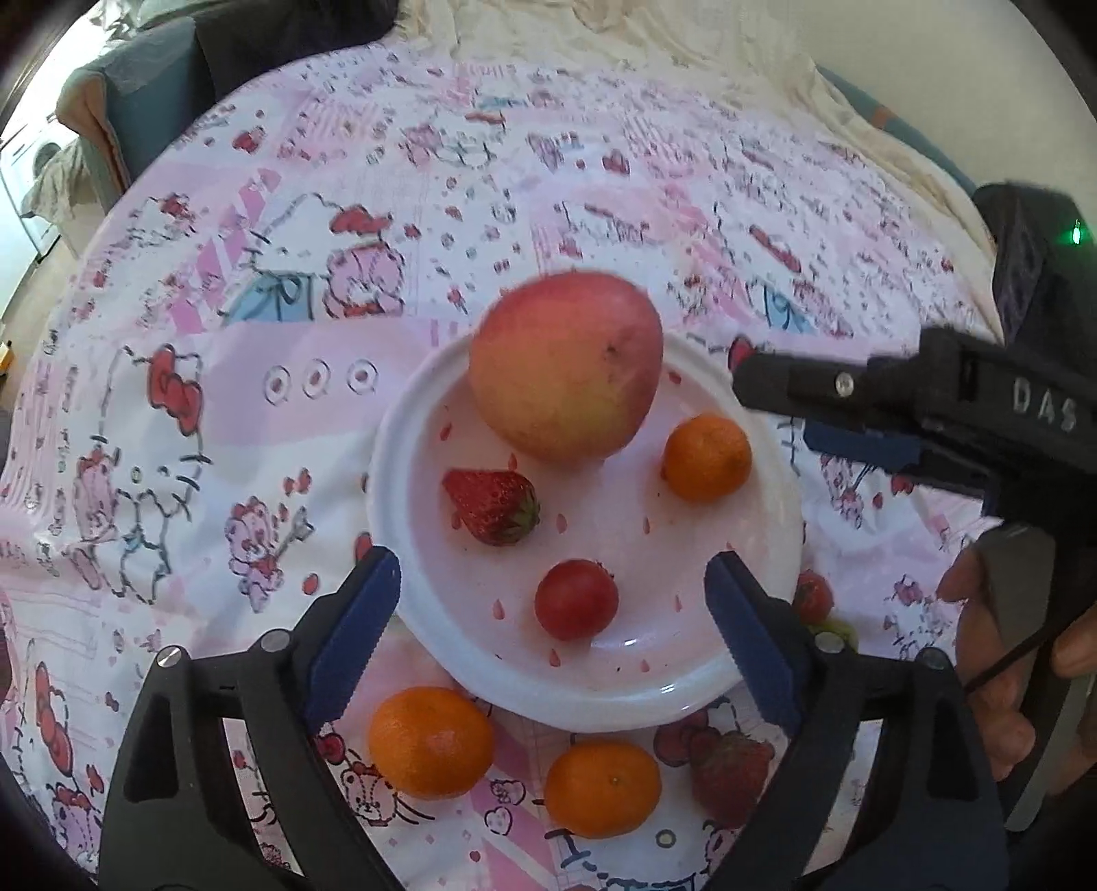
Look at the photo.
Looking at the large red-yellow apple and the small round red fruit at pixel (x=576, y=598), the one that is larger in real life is the large red-yellow apple.
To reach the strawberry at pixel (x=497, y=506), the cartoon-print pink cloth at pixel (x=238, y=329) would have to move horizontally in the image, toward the right.
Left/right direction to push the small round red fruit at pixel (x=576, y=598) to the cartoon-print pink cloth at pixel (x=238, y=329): left.
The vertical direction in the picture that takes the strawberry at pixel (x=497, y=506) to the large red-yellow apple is up.
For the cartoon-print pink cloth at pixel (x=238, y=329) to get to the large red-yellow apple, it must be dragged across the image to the right.
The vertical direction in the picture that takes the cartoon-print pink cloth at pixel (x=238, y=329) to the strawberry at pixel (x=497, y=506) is down.
